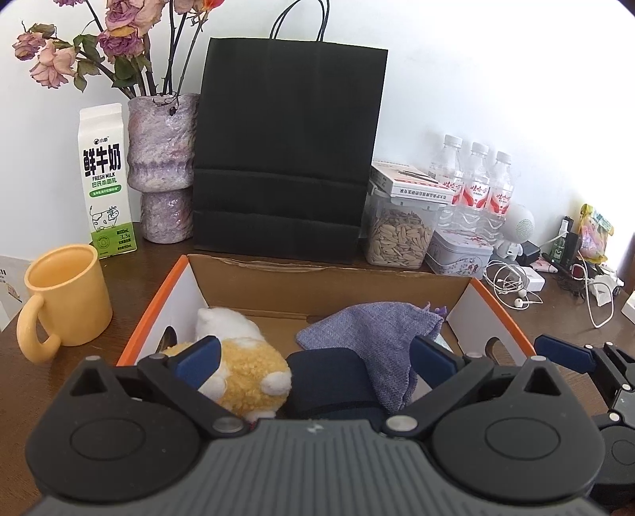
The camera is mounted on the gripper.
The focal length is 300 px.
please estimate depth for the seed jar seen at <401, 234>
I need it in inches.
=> 17.1 in
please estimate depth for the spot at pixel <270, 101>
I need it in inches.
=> 13.9 in
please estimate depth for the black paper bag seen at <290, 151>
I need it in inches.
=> 15.2 in
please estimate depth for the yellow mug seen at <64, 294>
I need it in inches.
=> 7.9 in
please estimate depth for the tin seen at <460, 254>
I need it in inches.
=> 17.3 in
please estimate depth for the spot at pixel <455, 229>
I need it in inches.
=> 19.6 in
